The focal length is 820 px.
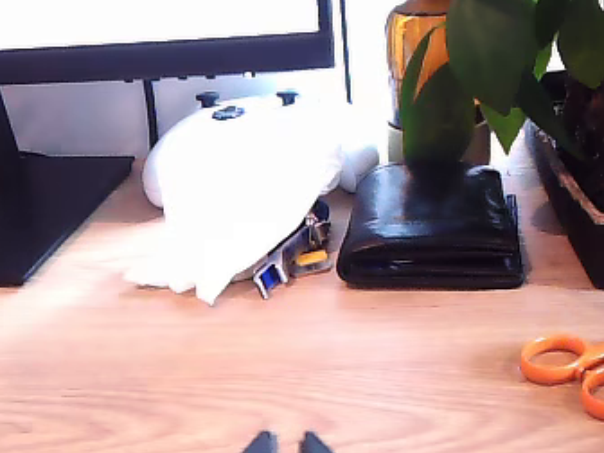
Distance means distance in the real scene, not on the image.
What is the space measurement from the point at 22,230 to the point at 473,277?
0.29m

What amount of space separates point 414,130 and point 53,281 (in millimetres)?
233

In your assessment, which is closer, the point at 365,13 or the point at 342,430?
the point at 342,430

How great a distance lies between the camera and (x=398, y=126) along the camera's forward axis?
1.690 feet

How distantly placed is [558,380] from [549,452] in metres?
0.04

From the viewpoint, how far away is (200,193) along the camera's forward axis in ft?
1.54

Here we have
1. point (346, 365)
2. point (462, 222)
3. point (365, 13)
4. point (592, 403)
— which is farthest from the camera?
point (365, 13)

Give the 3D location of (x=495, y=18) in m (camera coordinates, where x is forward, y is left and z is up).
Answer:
(0.380, -0.087, 0.093)

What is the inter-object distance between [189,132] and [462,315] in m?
0.21

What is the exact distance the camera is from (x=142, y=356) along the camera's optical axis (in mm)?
396

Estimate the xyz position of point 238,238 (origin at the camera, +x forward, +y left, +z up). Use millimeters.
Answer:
(445, 35, -6)

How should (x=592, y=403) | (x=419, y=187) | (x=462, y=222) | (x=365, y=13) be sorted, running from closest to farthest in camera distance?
(x=592, y=403) < (x=462, y=222) < (x=419, y=187) < (x=365, y=13)

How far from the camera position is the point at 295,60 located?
41.4 cm

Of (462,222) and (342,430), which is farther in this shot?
(462,222)

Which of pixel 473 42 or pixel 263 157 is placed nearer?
pixel 473 42

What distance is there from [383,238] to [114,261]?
0.557 ft

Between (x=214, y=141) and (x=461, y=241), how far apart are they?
15.9 cm

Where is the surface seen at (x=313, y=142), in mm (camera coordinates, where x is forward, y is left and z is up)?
(473, -7, 48)

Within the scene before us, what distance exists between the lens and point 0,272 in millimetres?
481

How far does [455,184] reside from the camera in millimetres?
475

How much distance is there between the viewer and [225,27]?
41.6 centimetres

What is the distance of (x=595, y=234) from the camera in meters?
0.39

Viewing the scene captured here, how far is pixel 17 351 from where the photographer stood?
0.41 m
